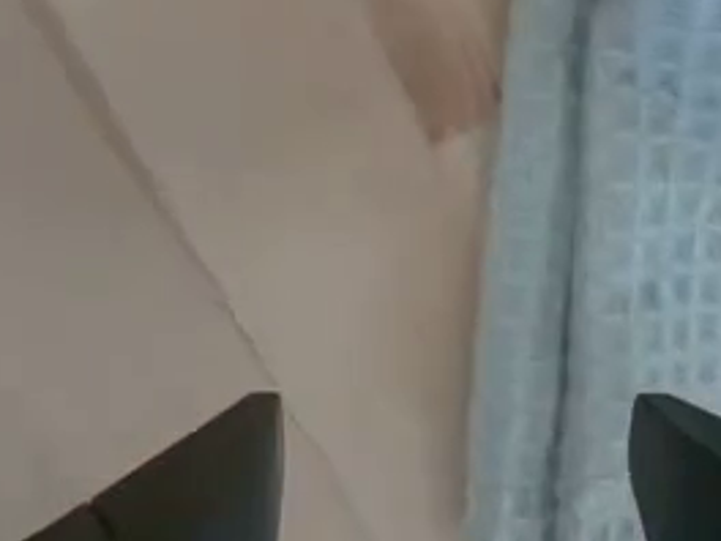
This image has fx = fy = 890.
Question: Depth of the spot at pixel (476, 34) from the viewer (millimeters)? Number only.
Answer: 143

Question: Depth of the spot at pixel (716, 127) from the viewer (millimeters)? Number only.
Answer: 140

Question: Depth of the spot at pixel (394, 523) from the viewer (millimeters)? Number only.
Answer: 175

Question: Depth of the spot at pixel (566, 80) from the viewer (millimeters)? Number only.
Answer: 144

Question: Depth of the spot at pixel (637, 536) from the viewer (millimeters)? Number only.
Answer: 165

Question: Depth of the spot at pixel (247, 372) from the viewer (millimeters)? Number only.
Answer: 161

